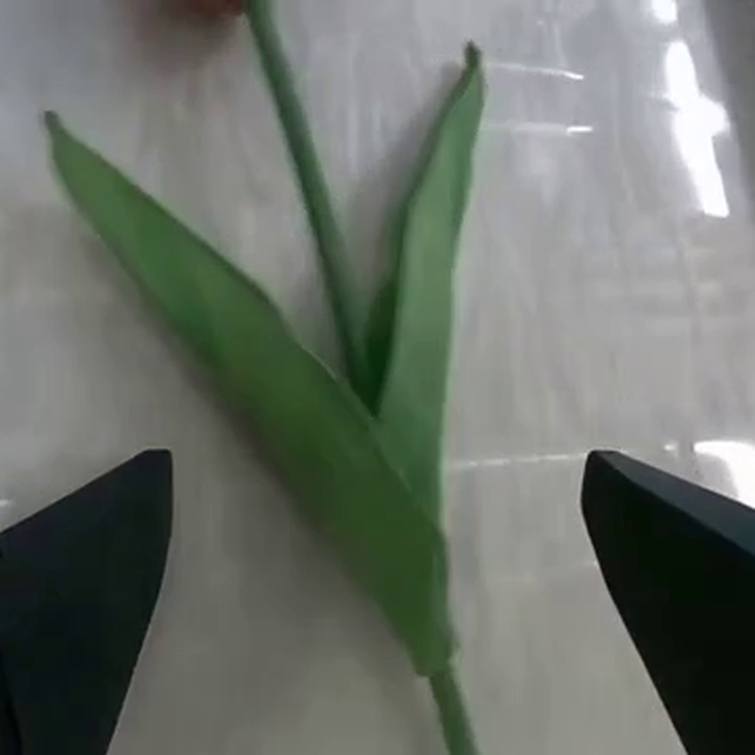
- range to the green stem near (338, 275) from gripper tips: 37 mm
